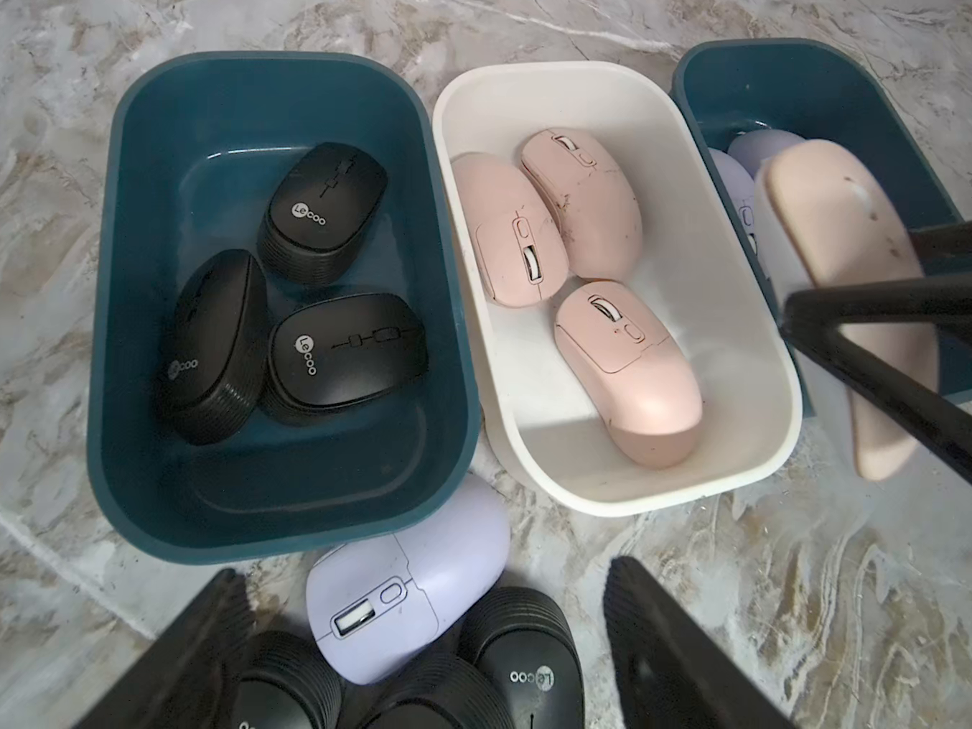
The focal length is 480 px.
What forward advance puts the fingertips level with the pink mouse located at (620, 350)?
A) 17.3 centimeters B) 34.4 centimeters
A) 17.3 centimeters
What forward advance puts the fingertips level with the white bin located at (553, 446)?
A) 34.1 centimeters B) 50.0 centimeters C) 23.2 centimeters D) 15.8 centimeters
D) 15.8 centimeters
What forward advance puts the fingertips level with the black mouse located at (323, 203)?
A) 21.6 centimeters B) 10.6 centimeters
A) 21.6 centimeters
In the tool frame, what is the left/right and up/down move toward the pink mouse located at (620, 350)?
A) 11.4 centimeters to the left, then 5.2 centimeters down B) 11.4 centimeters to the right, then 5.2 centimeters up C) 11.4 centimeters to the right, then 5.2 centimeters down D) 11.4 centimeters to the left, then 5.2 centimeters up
C) 11.4 centimeters to the right, then 5.2 centimeters down
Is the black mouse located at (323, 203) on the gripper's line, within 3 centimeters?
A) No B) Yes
A) No
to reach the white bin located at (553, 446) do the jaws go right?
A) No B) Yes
B) Yes
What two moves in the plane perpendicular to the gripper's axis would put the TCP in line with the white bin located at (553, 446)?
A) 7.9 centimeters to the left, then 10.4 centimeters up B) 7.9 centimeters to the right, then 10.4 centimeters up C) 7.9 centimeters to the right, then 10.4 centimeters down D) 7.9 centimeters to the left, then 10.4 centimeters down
C) 7.9 centimeters to the right, then 10.4 centimeters down
